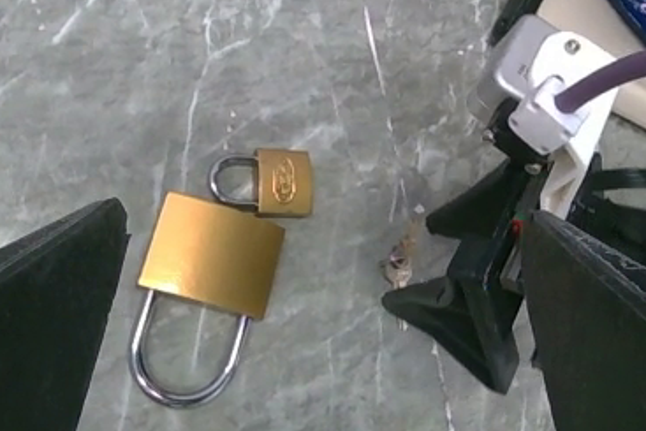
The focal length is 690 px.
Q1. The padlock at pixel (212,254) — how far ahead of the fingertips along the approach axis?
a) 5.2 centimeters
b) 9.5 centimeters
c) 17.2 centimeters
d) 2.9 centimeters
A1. b

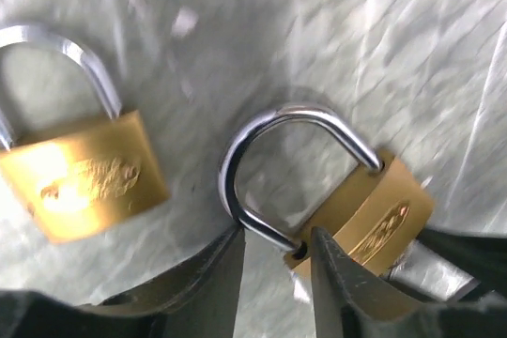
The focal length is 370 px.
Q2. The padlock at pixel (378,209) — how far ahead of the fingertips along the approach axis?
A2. 1.3 centimeters.

